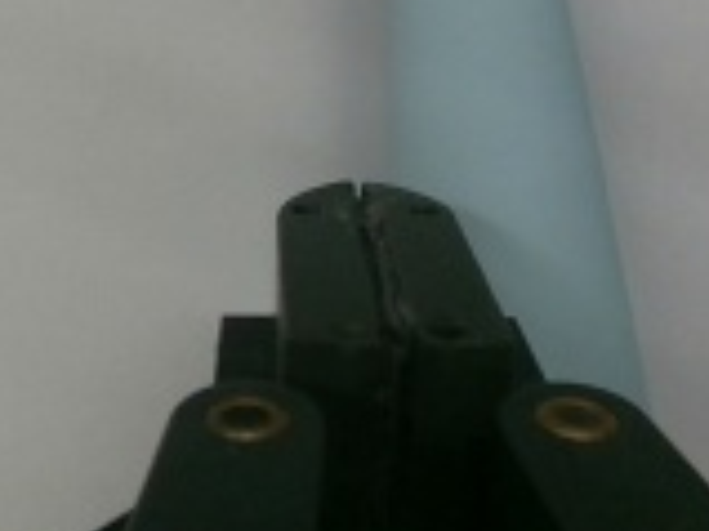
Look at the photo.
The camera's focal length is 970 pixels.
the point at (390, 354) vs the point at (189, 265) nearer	the point at (390, 354)
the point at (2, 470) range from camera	126 millimeters
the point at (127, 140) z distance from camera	139 millimeters
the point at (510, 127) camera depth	99 millimeters
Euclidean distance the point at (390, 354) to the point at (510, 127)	35 millimeters
